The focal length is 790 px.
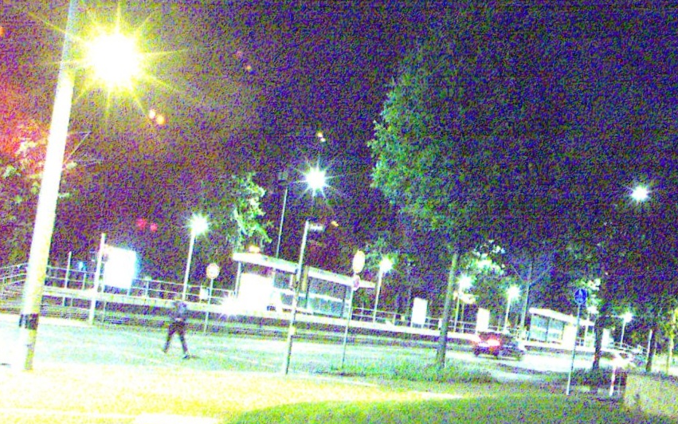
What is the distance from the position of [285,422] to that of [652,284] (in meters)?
30.3

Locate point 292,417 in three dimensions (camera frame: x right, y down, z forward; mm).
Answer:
(-585, 2484, 9791)

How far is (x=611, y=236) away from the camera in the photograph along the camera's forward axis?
110 feet

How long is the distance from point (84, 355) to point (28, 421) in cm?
1136

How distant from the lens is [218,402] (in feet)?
38.0

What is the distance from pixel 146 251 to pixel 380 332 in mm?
23339

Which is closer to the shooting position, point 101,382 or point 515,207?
point 101,382

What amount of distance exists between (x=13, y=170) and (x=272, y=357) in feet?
91.0

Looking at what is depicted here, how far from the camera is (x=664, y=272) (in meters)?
34.3

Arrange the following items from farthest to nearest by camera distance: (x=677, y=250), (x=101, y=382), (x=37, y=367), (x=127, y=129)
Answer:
(x=127, y=129)
(x=677, y=250)
(x=37, y=367)
(x=101, y=382)

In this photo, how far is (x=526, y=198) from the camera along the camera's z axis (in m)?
23.3

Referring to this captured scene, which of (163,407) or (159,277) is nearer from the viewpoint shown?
(163,407)

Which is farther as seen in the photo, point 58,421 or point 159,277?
point 159,277

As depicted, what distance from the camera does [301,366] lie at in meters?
24.6

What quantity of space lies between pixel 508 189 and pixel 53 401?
15.6 meters

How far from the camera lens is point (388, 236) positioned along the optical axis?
72444 mm

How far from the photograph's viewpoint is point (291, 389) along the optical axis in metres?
14.9

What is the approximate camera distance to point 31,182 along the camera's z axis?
49618mm

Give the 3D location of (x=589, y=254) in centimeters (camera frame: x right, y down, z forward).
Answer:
(1162, 182, 3559)

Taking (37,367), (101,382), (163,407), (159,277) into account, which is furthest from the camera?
(159,277)

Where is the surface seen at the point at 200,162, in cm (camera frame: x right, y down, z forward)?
(-950, -318, 5743)

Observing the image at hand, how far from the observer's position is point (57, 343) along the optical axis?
21.0 meters

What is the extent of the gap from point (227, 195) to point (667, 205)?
32.0 meters
